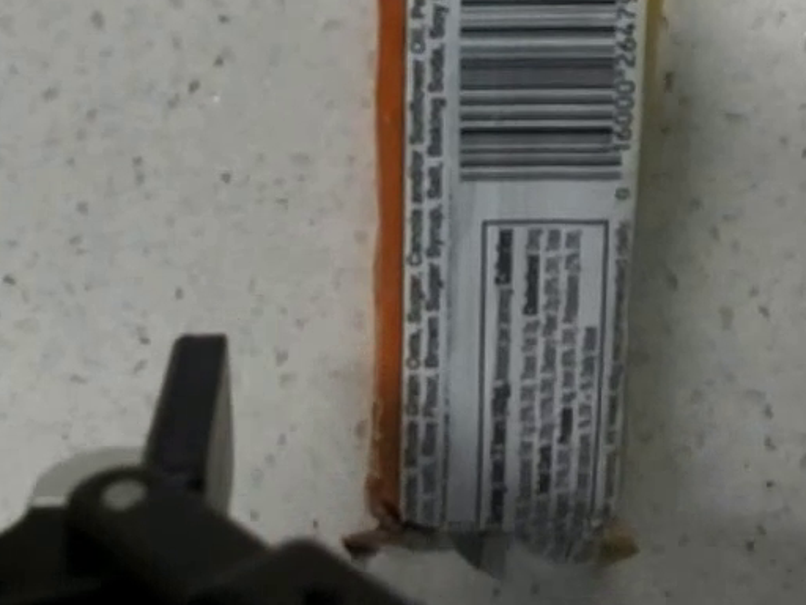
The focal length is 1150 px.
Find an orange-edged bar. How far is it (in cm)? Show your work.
Position in the image: (520, 211)
Endpoints: (376, 207), (632, 216)
Size in the image = sqrt((632 - 376)**2 + (216 - 207)**2) = 256 px
Physical size ~ 3.9 cm
Depth = focal length * physical size / size in the image = 1150 * 3.9 / 256 = 17.5 cm
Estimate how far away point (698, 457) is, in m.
0.21
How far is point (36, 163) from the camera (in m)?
0.20
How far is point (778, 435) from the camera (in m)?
0.21
